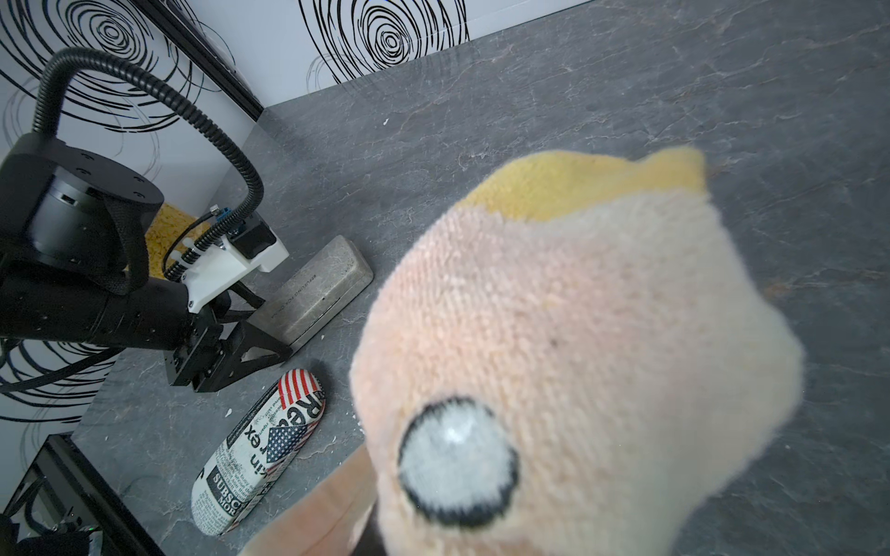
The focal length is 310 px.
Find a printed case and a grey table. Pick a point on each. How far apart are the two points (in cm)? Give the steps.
Printed case: at (260, 448), depth ≈ 29.2 cm
Grey table: at (627, 95), depth ≈ 31.6 cm
Difference across the image ≈ 48.2 cm
Depth difference = 31.6 - 29.2 = 2.4 cm
Straight-line distance = √(difference across the image² + depth difference²) = √(48.2² + 2.4²) = 48.3 cm
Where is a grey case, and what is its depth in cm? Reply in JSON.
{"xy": [321, 289], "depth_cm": 34.3}
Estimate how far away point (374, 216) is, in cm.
41.0
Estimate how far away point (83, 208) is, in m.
0.19
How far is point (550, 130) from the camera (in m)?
0.34
